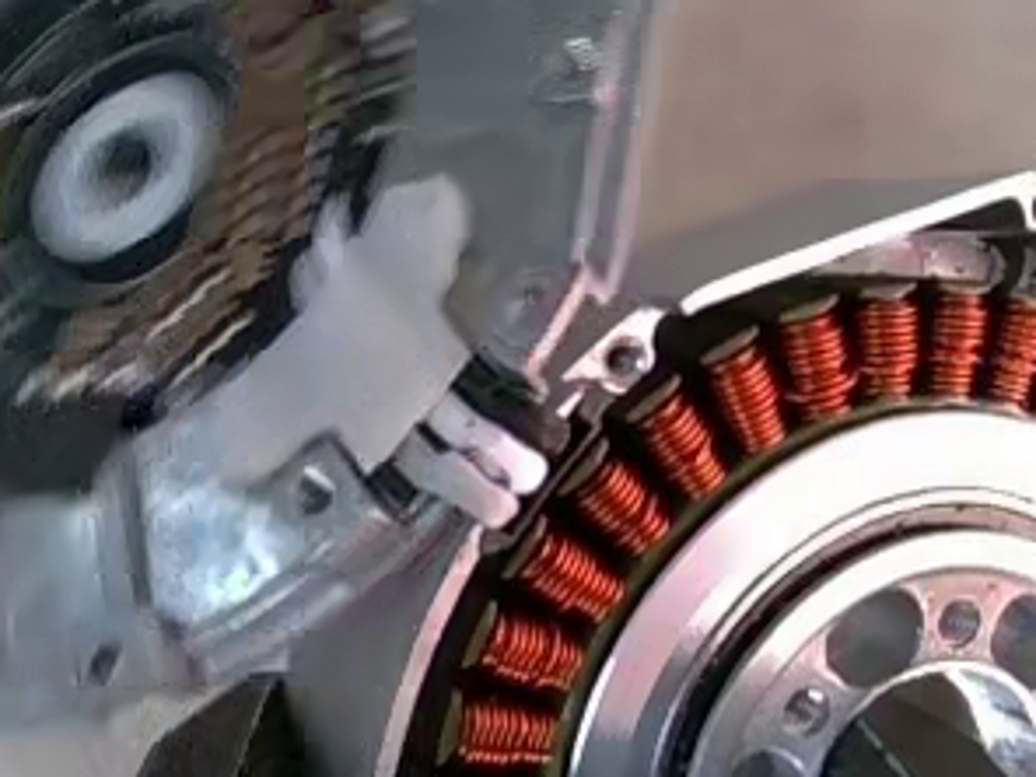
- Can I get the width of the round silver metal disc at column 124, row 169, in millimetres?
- 20 millimetres
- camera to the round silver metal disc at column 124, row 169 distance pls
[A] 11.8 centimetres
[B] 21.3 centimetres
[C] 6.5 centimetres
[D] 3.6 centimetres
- [A]
